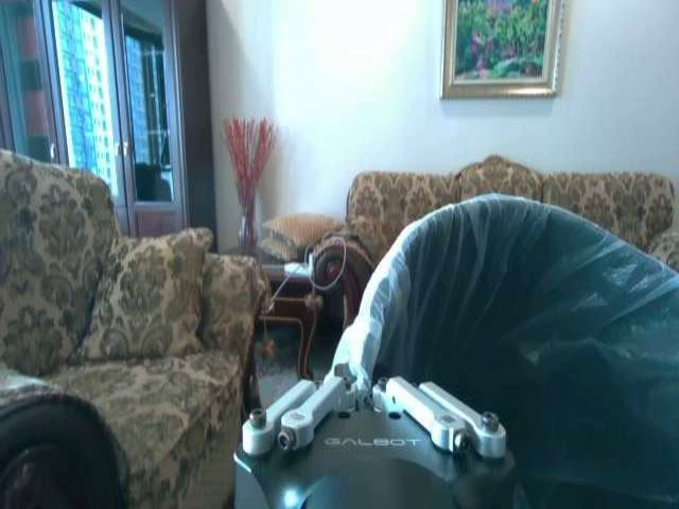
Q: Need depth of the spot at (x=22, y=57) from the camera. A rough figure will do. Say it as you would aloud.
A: two hundred fifty-six centimetres
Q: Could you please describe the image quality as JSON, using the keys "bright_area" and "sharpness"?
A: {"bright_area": "upper wall", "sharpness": "slightly soft"}
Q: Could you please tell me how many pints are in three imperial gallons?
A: There are 24 pints in three imperial gallons.
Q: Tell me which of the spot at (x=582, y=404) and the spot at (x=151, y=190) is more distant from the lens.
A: the spot at (x=151, y=190)
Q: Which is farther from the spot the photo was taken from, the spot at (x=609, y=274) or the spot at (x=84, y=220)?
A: the spot at (x=84, y=220)
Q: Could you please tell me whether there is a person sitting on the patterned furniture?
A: No, nobody is sitting on the patterned furniture.
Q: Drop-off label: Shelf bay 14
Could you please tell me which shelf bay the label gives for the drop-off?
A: Shelf bay 14
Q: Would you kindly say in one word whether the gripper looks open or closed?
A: Open
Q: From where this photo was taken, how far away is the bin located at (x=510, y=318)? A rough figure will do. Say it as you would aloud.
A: twenty-six centimetres
